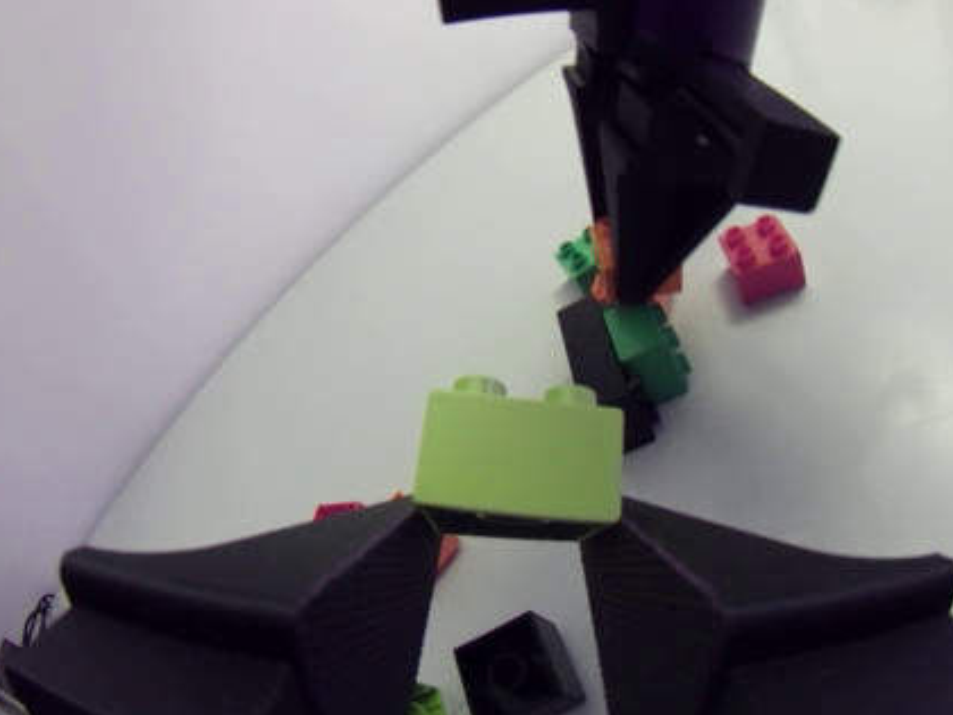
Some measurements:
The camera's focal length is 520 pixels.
Input: How long do you think the lime-green brick is? Reply in plain English.
Output: Around 3.3 cm long.
Input: How wide must the gripper open to fit around the lime-green brick? Reply in plain English.
Output: Something like 1.9 cm.
